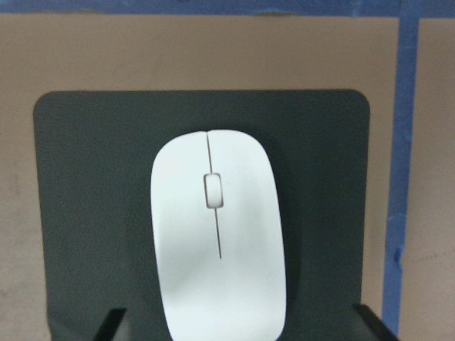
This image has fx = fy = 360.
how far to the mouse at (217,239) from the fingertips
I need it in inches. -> 1.4
